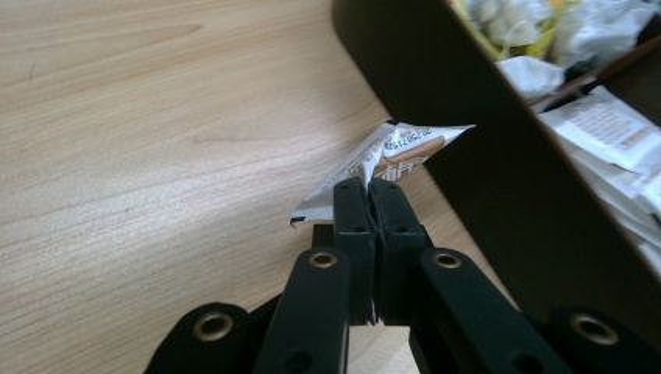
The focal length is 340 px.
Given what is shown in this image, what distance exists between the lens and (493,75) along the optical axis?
11.3 centimetres

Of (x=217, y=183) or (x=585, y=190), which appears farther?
(x=217, y=183)

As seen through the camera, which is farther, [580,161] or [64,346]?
[580,161]

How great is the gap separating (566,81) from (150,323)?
20.8 centimetres

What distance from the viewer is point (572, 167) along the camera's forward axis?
103 millimetres

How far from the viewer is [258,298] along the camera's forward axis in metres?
0.127

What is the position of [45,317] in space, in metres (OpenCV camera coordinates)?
(-0.094, 0.043, 0.111)

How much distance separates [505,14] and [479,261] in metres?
0.108

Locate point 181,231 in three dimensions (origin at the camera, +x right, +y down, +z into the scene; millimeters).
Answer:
(-57, 17, 129)

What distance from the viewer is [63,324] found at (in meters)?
0.111

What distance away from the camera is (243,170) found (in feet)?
0.470

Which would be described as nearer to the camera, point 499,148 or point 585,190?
point 585,190

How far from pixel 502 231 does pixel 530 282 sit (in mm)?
23

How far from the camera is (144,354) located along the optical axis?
0.113 meters

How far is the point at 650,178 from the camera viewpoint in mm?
148

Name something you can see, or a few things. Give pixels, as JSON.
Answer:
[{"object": "small sachet", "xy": [393, 151]}]

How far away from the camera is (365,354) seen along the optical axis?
0.425ft

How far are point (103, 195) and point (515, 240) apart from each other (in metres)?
0.160
